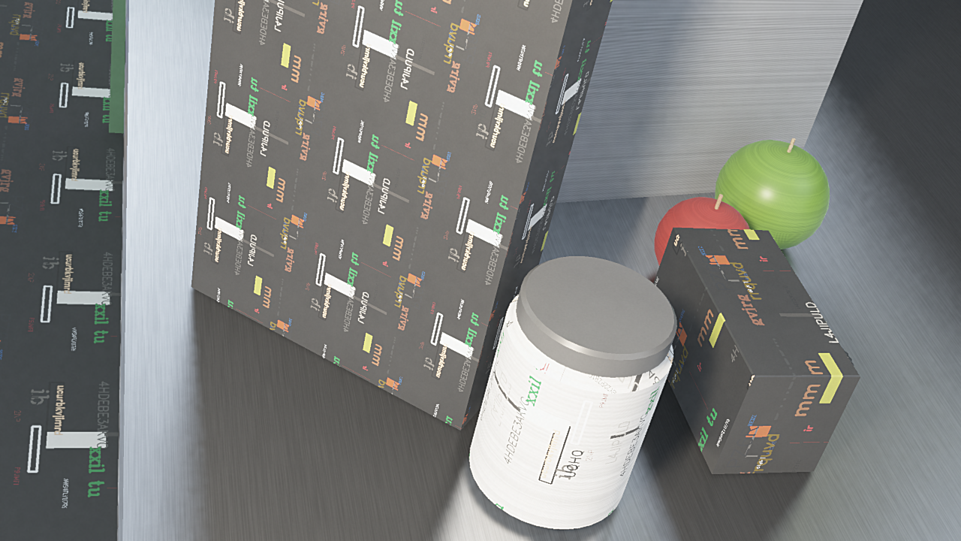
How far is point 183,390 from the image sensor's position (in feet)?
2.328

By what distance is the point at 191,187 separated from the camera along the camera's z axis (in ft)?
2.811

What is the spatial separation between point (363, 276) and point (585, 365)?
151 millimetres

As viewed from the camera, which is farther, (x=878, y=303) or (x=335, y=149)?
(x=878, y=303)

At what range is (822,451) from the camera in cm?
74.6

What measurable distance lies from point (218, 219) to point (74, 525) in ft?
3.572

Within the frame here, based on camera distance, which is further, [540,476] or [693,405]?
[693,405]

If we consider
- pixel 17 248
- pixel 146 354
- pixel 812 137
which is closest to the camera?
pixel 146 354

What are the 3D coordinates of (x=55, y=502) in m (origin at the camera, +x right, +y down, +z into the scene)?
(-0.554, 0.302, 1.721)

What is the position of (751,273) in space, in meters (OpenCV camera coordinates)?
(0.158, 0.002, 0.769)

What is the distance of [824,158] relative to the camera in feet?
3.463

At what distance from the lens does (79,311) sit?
79.46 inches

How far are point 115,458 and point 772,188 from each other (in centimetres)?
118.9

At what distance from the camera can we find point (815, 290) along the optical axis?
0.904 metres

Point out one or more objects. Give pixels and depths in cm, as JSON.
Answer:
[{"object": "box", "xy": [751, 353], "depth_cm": 70.8}]

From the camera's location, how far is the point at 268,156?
69.9 centimetres

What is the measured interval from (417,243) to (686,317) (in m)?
0.185

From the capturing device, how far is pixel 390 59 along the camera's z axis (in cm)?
63.2
